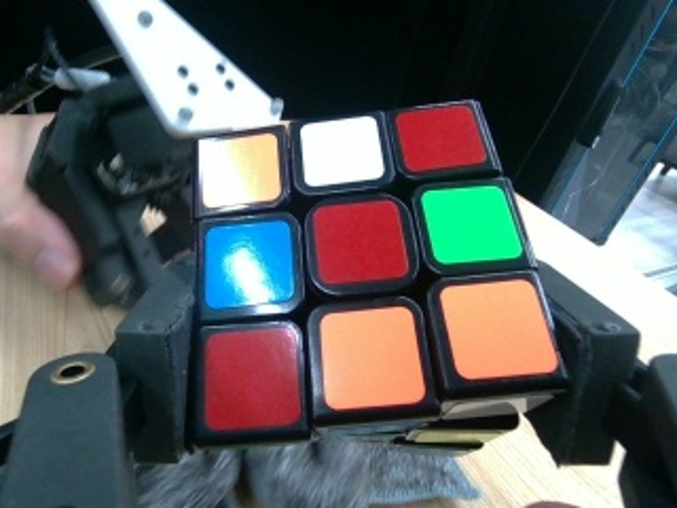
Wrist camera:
What's the distance to point [290, 73] from the camera position in metres? No need to be exact.
=> approximately 1.19 m
How far does the camera sit from the cube at [367, 263] in metres? No need to be exact.
=> approximately 0.08 m
I need to know: is point [635, 58] over 3 m from the camera?
=> no
How much distance separates the camera from point [441, 269] in metres? No need to be exact.
=> approximately 0.08 m
